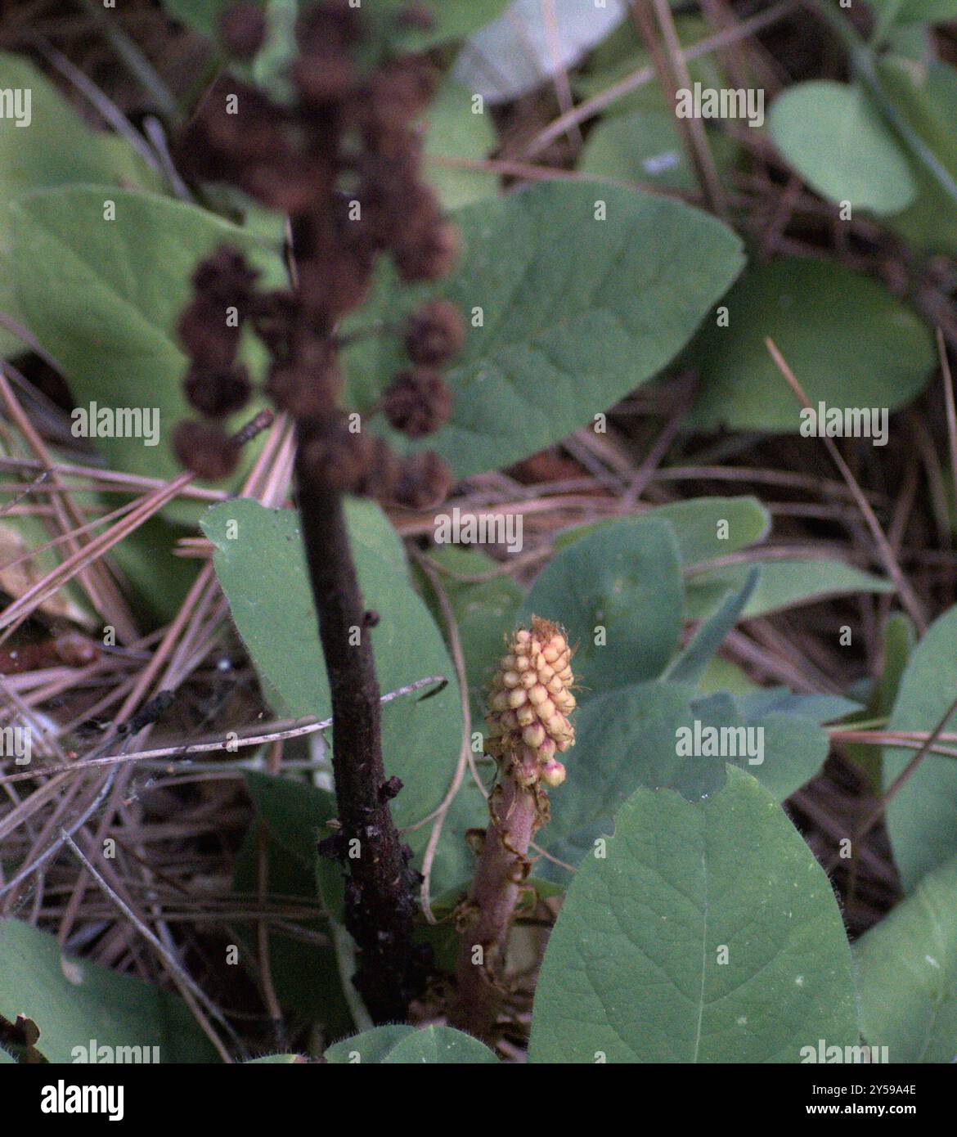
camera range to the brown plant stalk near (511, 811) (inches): 11.2
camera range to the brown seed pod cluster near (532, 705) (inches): 10.7
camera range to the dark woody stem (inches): 10.4
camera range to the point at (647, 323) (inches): 15.1
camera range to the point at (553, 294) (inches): 15.4
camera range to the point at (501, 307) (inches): 15.6
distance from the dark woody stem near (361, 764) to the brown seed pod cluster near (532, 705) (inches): 1.2
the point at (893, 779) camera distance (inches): 14.2
